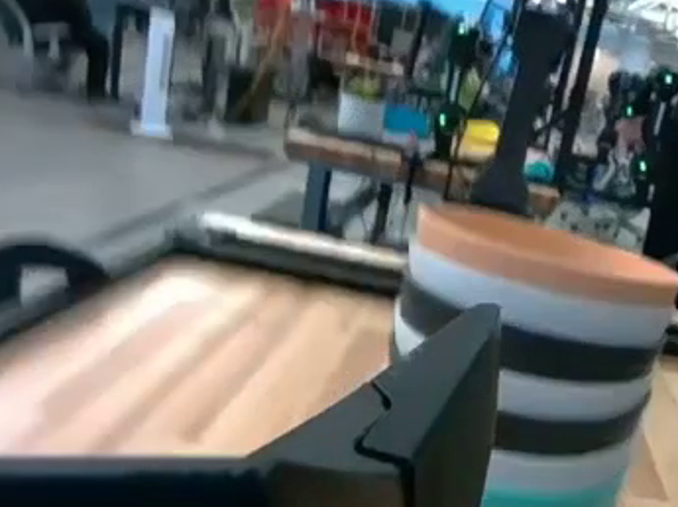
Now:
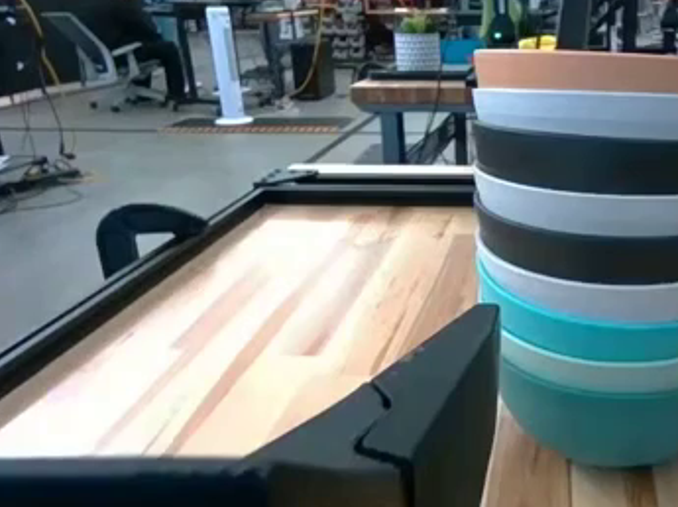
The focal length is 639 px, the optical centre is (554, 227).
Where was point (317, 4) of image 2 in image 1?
[269, 35]
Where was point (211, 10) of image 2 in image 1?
[156, 14]
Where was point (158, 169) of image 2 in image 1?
[51, 162]
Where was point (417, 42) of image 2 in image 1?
[362, 106]
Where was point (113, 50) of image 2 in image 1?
[34, 24]
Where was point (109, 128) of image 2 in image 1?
[7, 107]
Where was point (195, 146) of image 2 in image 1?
[100, 146]
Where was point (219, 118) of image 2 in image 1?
[135, 124]
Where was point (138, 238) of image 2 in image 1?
[23, 270]
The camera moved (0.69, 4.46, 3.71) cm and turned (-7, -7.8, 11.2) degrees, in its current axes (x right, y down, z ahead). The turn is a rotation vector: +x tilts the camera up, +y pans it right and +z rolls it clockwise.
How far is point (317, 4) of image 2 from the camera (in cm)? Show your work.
Match in image 1: (269, 35)
Lens distortion: small
With the camera's turn undone = (269, 35) rotated by (7, 7.8, -11.2) degrees = (321, 11)
Shift in y = 11 - 4 = 7 px, too small to triangulate
Depth ≈ 538.8 cm
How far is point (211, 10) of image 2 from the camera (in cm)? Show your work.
Match in image 1: (156, 14)
Lens distortion: small
With the camera's turn undone = (156, 14) rotated by (7, 7.8, -11.2) degrees = (216, 16)
Shift in y = 16 - 10 = 6 px, too small to triangulate
Depth ≈ 500.1 cm
